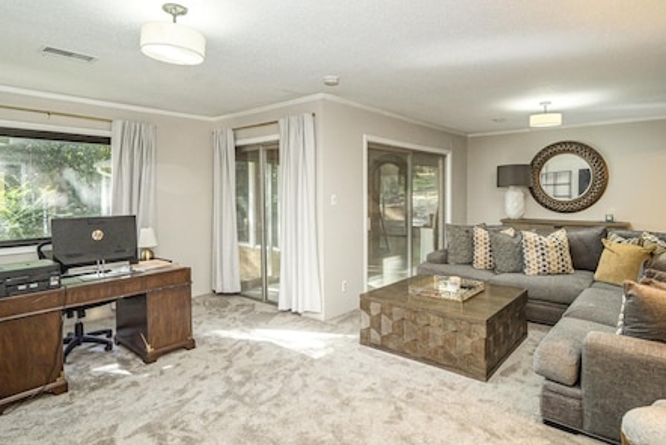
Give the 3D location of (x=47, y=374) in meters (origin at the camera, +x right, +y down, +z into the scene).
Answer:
(-1.87, 0.99, 2.71)

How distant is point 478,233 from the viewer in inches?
183

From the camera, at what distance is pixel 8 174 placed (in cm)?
383

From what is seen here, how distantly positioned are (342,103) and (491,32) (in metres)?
2.05

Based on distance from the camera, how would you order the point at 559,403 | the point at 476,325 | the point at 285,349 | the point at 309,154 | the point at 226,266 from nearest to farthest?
1. the point at 559,403
2. the point at 476,325
3. the point at 285,349
4. the point at 309,154
5. the point at 226,266

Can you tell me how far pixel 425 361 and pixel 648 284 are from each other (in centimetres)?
157

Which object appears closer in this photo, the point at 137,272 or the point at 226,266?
the point at 137,272

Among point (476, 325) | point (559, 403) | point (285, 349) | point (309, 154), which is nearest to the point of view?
point (559, 403)

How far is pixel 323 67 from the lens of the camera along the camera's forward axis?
3.12 m

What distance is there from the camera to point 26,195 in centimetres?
395

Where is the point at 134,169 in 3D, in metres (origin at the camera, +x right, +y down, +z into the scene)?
(-2.20, -0.60, 4.44)

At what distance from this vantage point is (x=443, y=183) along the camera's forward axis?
6.42 meters

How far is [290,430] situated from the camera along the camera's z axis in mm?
2310

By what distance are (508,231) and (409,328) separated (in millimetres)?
2098

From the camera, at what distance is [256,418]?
2.44 meters

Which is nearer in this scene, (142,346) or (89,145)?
(142,346)

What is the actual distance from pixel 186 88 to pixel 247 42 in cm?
146

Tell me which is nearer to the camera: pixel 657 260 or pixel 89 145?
pixel 657 260

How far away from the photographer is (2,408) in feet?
8.31

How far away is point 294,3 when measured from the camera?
203 centimetres

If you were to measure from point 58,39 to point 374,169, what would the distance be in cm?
348

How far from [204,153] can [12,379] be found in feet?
10.7

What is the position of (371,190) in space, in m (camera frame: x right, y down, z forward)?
(0.50, -0.42, 5.08)
